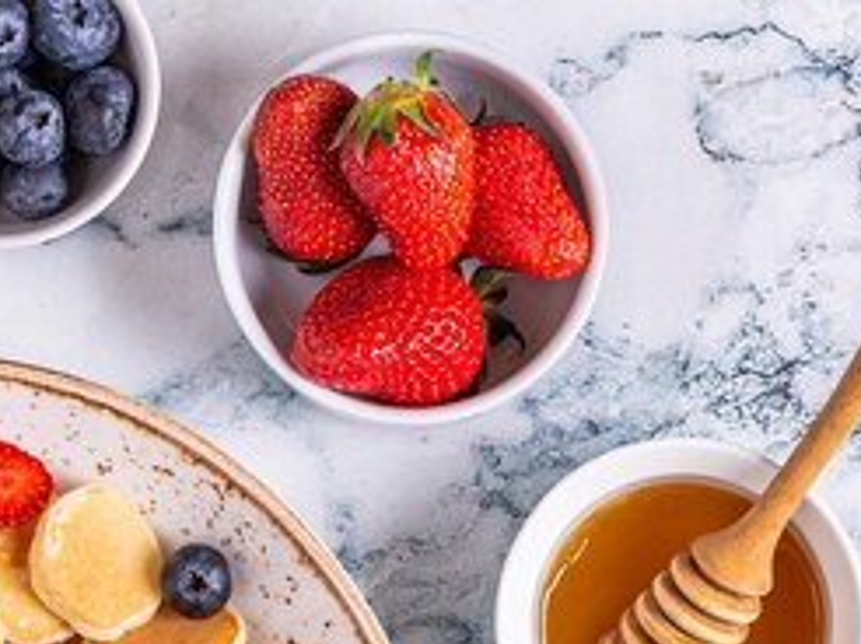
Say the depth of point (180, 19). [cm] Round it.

85cm

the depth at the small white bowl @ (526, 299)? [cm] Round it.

85cm

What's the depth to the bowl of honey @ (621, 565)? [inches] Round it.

34in

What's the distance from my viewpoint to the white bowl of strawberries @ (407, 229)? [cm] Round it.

81cm

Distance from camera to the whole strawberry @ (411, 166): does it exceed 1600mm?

No

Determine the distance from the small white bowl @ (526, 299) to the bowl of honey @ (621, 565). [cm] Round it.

7cm

